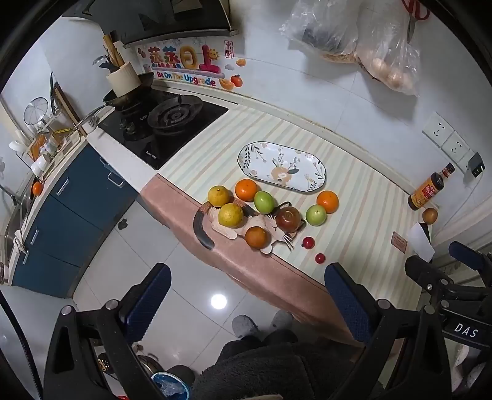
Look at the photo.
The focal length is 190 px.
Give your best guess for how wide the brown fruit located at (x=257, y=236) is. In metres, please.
0.058
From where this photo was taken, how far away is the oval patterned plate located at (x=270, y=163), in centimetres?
59.1
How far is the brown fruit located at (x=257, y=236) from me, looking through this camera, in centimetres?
43.9
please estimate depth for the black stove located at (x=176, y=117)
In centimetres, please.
70.0
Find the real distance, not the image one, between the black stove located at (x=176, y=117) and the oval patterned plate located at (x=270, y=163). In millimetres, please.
462
